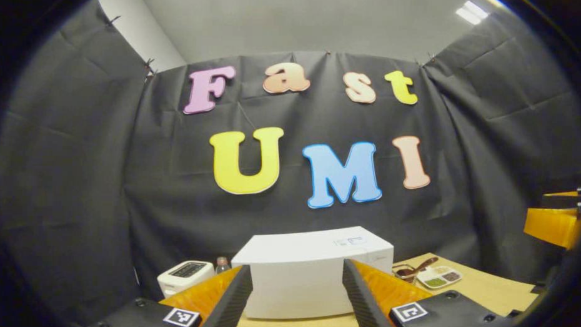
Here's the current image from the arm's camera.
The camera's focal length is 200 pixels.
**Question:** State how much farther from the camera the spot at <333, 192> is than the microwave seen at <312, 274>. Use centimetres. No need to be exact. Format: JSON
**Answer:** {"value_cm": 45}

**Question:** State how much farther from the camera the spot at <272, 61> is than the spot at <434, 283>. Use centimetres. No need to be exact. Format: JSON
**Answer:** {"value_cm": 62}

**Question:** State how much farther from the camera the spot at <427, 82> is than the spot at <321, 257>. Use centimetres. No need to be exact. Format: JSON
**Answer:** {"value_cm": 62}

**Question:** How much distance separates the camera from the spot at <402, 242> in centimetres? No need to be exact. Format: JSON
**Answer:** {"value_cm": 79}

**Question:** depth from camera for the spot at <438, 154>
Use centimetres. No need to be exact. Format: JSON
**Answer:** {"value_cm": 93}

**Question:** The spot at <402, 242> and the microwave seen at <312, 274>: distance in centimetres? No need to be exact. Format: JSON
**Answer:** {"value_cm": 62}

